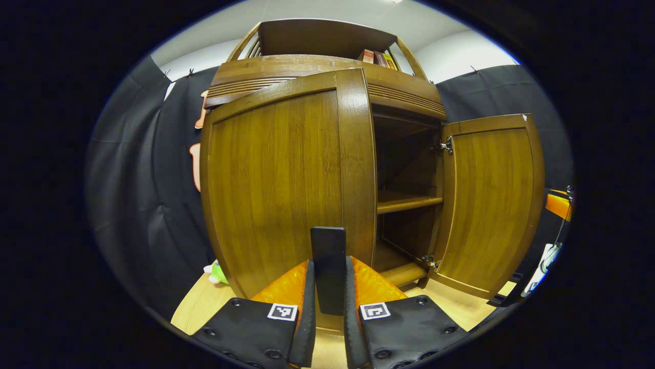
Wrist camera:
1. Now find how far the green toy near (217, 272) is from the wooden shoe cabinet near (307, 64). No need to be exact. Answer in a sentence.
As the crow flies, the wooden shoe cabinet near (307, 64) to the green toy near (217, 272) is 77 centimetres.
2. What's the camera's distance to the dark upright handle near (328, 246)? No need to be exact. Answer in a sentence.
Measured from the camera, the dark upright handle near (328, 246) is 12 centimetres away.
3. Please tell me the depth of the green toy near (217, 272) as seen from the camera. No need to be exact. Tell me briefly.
The green toy near (217, 272) sits 44 centimetres from the camera.
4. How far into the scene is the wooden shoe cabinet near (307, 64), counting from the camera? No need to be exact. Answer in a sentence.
The estimated depth of the wooden shoe cabinet near (307, 64) from the camera is 23 centimetres.
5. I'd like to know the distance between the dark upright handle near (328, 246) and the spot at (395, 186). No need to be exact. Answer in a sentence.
The Euclidean distance from the dark upright handle near (328, 246) to the spot at (395, 186) measures 52 centimetres.
